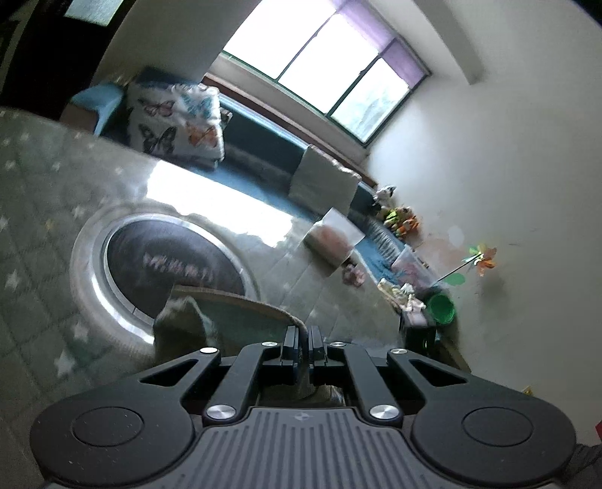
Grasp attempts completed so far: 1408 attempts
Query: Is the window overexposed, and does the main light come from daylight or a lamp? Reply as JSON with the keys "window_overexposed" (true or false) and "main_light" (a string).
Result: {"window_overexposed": true, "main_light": "daylight"}
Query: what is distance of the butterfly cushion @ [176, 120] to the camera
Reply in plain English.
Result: Estimated at 1.3 m.
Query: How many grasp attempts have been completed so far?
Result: 1408 attempts
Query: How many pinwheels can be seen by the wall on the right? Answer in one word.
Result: One
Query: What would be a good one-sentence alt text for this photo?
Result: A black robotic gripper reaches over a star-patterned table with a round dark inset, with a blue sofa and a bright window behind it.
